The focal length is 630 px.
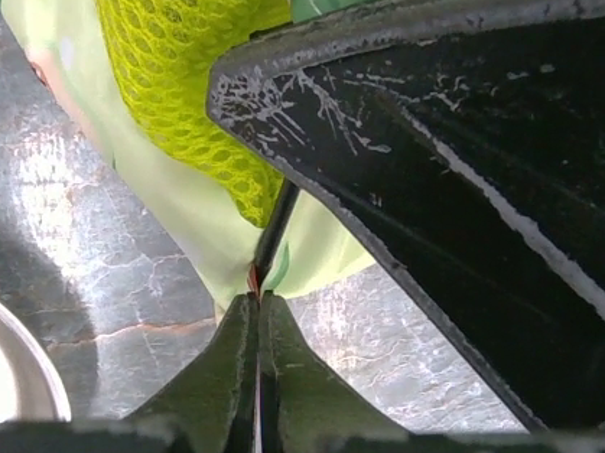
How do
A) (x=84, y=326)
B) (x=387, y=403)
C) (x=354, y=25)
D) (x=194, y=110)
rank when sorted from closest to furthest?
(x=354, y=25) → (x=194, y=110) → (x=84, y=326) → (x=387, y=403)

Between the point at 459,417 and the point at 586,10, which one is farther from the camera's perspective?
the point at 459,417

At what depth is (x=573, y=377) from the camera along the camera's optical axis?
0.274 ft

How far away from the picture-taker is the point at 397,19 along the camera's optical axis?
0.253 feet

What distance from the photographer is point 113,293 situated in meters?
0.24

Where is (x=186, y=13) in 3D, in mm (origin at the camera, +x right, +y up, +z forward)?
(-19, 35, 101)

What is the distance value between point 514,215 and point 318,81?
0.109 ft

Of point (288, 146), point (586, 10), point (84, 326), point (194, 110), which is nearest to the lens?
point (586, 10)

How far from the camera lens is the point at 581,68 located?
6.6cm

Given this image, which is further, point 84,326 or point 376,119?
point 84,326

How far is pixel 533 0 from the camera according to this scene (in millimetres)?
63

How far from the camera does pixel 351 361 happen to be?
272mm

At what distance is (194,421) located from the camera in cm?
7.5

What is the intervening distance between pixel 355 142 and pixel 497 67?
27 mm

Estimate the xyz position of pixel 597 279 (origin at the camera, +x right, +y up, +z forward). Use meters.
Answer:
(0.035, -0.006, 0.076)

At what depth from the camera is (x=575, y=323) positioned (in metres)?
0.08

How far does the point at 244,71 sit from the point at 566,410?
0.07m

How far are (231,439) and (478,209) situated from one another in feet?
0.14

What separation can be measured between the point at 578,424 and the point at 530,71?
0.05 m

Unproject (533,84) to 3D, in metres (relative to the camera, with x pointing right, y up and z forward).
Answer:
(0.026, 0.016, 0.071)

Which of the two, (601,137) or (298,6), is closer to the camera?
(601,137)

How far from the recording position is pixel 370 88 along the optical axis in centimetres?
8.6
